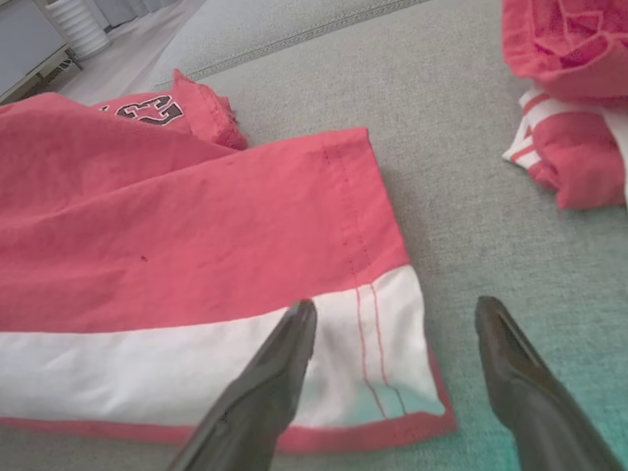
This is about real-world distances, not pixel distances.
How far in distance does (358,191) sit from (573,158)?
7.0 centimetres

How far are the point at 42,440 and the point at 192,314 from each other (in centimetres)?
8.2

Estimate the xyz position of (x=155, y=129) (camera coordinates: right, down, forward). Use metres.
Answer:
(-0.070, -0.047, 0.199)

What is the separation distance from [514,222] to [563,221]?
1.5cm

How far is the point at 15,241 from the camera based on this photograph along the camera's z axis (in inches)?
6.90

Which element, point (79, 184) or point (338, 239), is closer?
point (338, 239)

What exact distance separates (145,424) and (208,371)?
0.118ft

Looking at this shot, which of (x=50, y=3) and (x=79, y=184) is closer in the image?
(x=79, y=184)

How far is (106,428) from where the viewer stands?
0.14m

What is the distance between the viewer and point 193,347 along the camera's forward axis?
125 mm

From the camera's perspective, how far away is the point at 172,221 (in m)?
0.16

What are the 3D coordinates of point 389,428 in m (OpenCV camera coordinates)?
(0.019, 0.051, 0.099)

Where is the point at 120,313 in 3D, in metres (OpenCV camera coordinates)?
(-0.065, 0.027, 0.146)

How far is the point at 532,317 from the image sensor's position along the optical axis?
4.06 inches

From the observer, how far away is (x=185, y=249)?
0.512ft

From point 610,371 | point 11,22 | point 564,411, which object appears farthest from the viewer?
point 11,22

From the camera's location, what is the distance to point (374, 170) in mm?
142

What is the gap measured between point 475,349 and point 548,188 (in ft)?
0.21

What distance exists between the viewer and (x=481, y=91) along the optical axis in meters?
0.18

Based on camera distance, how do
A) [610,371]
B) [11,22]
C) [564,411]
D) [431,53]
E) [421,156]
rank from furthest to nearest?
[11,22] > [431,53] > [421,156] > [610,371] > [564,411]

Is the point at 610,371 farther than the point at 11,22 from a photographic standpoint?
No

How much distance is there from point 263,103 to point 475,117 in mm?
144

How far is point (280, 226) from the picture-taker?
0.14 m
